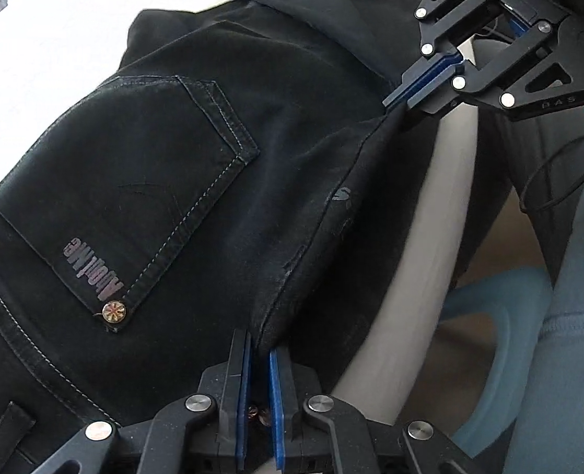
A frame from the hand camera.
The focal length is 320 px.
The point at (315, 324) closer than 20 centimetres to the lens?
yes
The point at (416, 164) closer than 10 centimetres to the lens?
no
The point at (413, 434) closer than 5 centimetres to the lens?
no
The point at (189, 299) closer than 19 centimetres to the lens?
yes
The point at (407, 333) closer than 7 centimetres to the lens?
no
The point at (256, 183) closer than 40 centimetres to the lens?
yes
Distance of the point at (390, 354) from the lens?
13.6 centimetres
